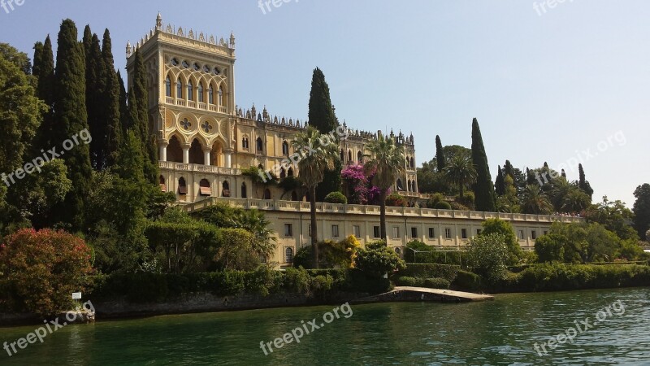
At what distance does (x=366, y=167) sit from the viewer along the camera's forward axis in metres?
53.2

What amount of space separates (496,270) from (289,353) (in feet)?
105

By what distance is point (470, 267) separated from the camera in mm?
51062

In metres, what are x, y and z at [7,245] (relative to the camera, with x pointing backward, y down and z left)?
(-32.50, 3.28, 16.73)

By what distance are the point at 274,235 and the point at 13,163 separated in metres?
22.3

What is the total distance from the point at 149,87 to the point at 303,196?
1949cm

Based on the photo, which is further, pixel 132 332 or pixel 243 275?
pixel 243 275

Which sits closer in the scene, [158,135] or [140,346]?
[140,346]

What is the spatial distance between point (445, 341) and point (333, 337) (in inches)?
185

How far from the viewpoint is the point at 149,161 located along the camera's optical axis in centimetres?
4616

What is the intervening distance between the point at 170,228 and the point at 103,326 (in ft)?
25.7

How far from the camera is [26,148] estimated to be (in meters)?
35.2

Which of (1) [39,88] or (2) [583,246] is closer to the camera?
(1) [39,88]

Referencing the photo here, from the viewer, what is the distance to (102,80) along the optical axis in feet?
153

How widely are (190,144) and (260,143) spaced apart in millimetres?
10710

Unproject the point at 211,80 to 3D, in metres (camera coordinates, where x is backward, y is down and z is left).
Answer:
(-65.56, -10.93, 12.06)

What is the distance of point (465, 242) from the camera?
64125mm

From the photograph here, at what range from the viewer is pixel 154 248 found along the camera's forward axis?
4078 cm

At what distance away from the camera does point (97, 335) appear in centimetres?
2817

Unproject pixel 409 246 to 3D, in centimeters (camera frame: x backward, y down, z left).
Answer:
(-5581, 570, -769)

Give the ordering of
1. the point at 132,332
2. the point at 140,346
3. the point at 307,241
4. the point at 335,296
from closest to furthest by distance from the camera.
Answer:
the point at 140,346
the point at 132,332
the point at 335,296
the point at 307,241

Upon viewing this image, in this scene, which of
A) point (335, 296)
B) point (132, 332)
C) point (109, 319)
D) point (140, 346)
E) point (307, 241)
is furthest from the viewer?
point (307, 241)

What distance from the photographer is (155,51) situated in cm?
6212
